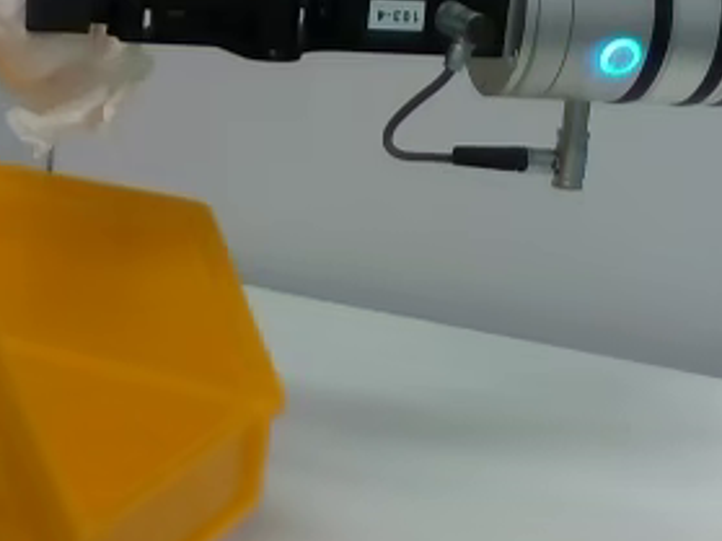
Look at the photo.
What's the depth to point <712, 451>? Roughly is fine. 71 centimetres.
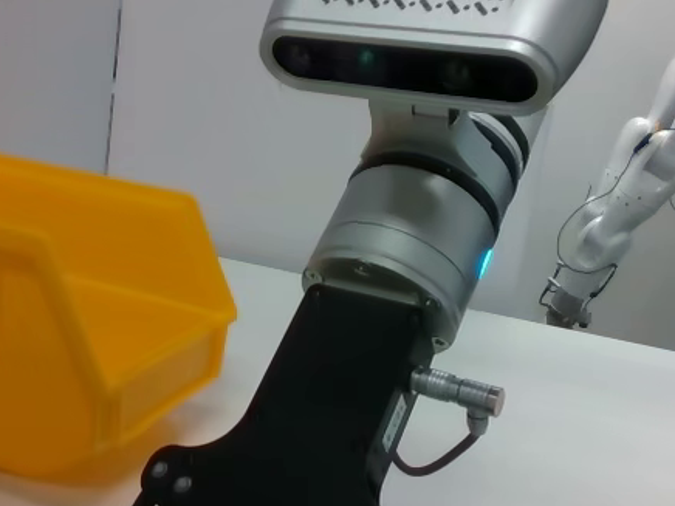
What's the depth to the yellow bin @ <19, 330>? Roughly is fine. 40 centimetres.
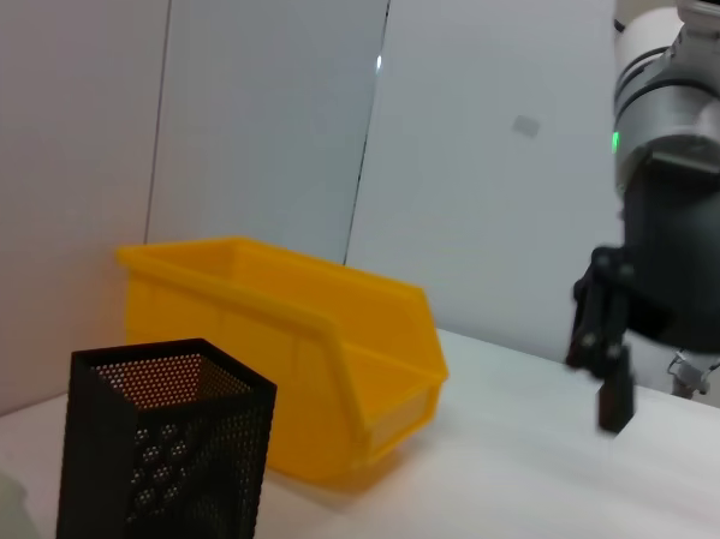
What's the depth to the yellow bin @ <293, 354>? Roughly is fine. 46 centimetres.
